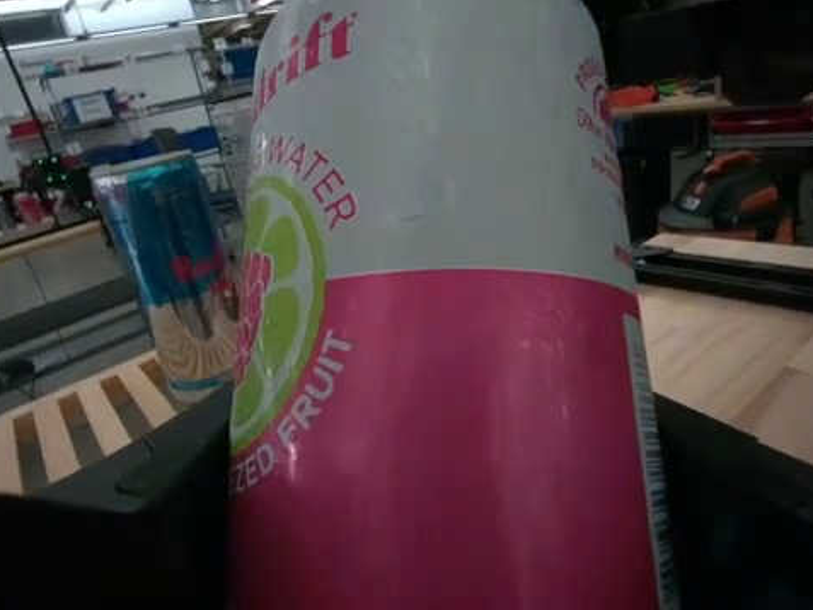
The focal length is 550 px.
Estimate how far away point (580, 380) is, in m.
0.066
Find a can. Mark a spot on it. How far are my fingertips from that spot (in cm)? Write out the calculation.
Where the fingertips would meet: pixel (441, 404), depth ≈ 11.0 cm
Can: pixel (445, 483), depth ≈ 6.1 cm
Ahead = object depth - fingertip depth = 6.1 - 11.0 = -4.9 cm
Right of the fingertips ≈ -0.4 cm
Down from the fingertips ≈ 0.0 cm
Straight-line distance = sqrt(ahead^2 + right^2 + down^2) = sqrt((-4.9)^2 + (-0.4)^2 + 0.0^2) = 4.9 cm
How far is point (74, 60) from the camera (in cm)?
432.5
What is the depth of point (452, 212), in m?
0.070
